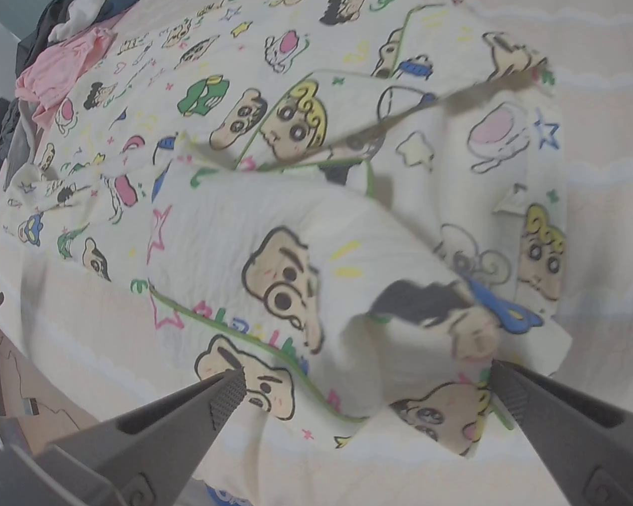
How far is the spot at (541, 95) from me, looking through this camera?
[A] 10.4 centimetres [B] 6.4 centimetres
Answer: [A]
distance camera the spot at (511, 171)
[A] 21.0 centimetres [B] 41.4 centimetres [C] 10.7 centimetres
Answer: [C]
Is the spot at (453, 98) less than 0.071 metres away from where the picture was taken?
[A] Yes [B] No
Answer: [B]
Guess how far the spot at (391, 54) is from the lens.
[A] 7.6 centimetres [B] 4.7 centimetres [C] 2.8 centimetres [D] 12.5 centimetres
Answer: [D]
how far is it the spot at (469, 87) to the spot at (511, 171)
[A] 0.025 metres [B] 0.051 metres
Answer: [B]
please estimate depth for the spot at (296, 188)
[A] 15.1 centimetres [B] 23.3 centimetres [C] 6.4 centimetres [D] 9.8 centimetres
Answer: [D]
